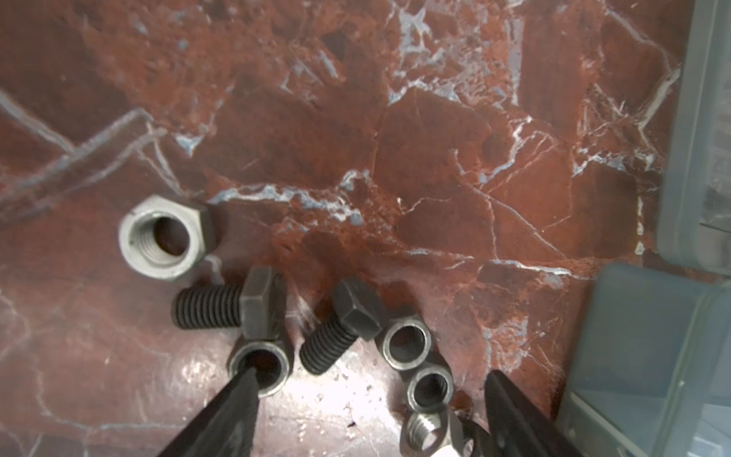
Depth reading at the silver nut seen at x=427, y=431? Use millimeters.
Approx. 121 mm
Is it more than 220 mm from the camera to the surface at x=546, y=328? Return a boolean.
False
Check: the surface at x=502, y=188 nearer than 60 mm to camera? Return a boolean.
False
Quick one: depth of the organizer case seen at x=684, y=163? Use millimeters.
Approx. 106 mm
